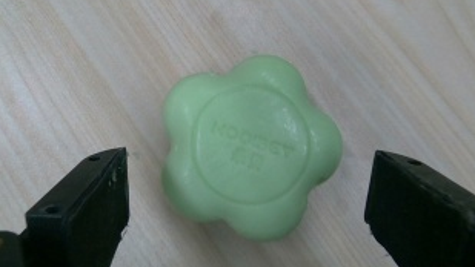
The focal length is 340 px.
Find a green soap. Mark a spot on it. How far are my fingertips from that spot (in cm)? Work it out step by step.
Where the fingertips would meet: pixel (241, 161), depth ≈ 11.2 cm
Green soap: pixel (257, 141), depth ≈ 10.8 cm
Forward = object depth − fingertip depth = 10.8 − 11.2 = -0.4 cm
Right of the fingertips ≈ 0.5 cm
Down from the fingertips ≈ -0.7 cm
Total distance = √(forward² + right² + down²) = √((-0.4)² + 0.5² + (-0.7)²) = 0.9 cm
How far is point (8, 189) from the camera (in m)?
0.14
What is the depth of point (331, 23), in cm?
14.8
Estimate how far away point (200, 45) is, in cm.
14.5
